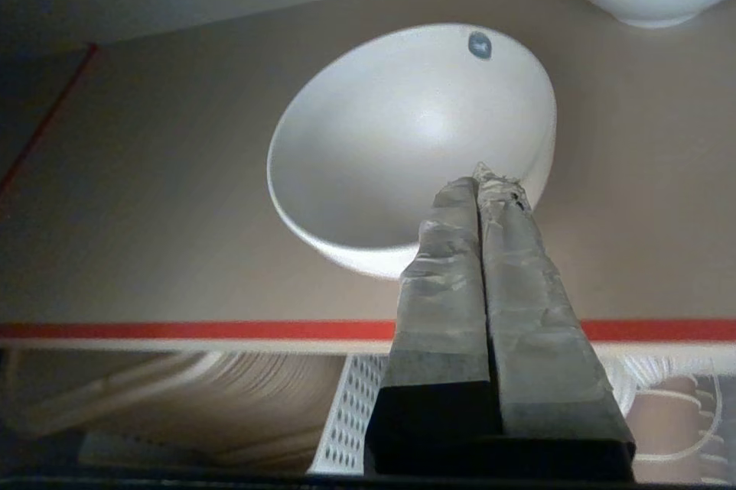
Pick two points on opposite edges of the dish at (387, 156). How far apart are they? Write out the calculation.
Actual size ≈ 12.0 cm
Edges: (279, 214), (546, 73)
Apparent size = √((546 − 279)² + (214 − 73)²) = 302 px
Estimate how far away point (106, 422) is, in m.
0.390
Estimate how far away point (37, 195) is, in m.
0.339
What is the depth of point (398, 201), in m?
0.232
